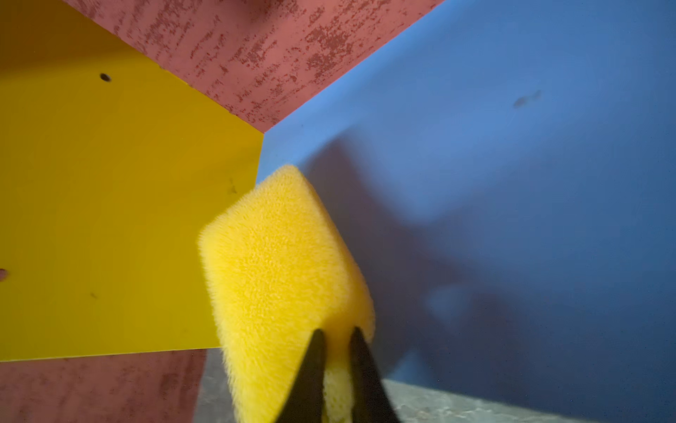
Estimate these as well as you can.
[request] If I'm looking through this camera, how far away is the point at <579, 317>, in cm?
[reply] 7.3 cm
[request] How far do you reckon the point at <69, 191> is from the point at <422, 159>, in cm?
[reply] 21.0 cm
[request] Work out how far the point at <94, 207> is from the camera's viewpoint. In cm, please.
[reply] 15.1 cm
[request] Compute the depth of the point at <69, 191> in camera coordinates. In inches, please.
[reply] 5.7 in
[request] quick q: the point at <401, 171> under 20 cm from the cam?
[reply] yep
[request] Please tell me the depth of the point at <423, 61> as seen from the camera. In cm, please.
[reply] 14.7 cm
